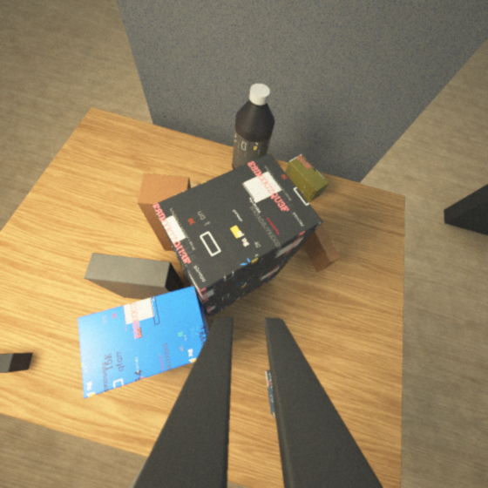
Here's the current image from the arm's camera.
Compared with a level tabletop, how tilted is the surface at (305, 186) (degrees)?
89
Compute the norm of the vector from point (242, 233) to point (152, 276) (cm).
14
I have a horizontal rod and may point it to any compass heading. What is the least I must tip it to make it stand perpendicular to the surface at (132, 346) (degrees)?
90
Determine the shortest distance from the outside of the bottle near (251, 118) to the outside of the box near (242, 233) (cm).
13
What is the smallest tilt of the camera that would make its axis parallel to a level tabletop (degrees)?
68
